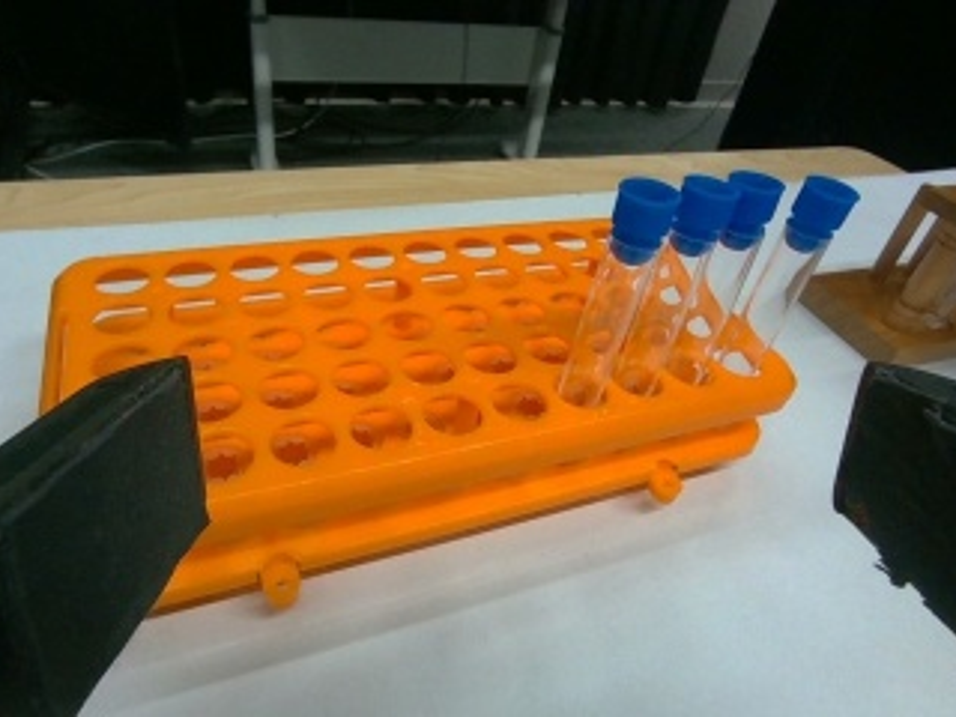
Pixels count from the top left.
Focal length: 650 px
- Planning a pinch grasp on the blue plastic cap @ [823, 201]: how wide is it? Answer in centimetres. Tell me briefly.
- 1.5 cm
- How long is the blue plastic cap @ [823, 201], as best you can tell? Answer in centimetres. Tell me briefly.
- 2.2 cm end to end.
- Report the depth value at the blue plastic cap @ [823, 201]. Answer in centimetres. Tell me briefly.
- About 19.1 cm from the camera.
